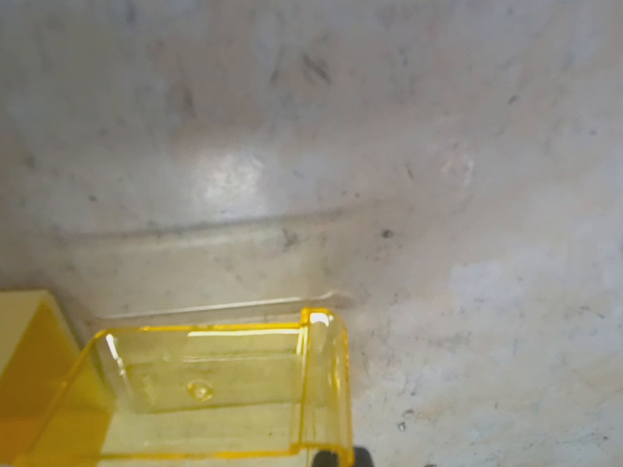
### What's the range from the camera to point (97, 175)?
8.2 centimeters

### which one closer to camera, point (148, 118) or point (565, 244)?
point (148, 118)

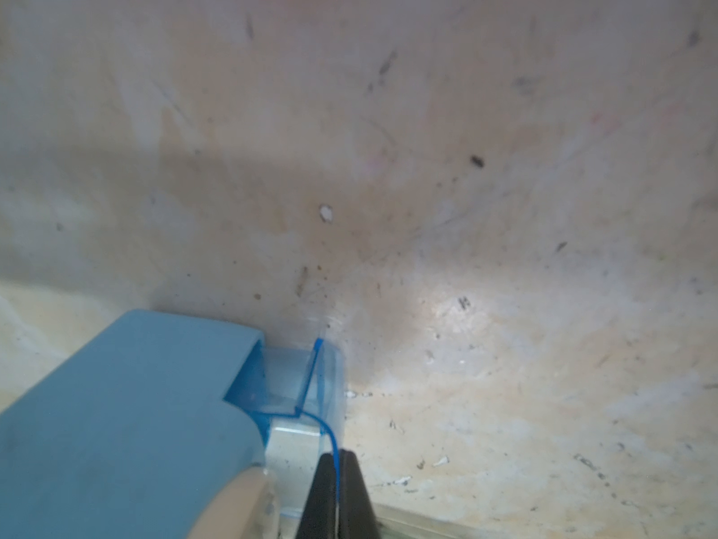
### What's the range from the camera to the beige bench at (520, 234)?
7.8 centimeters

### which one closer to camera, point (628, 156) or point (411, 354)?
point (628, 156)

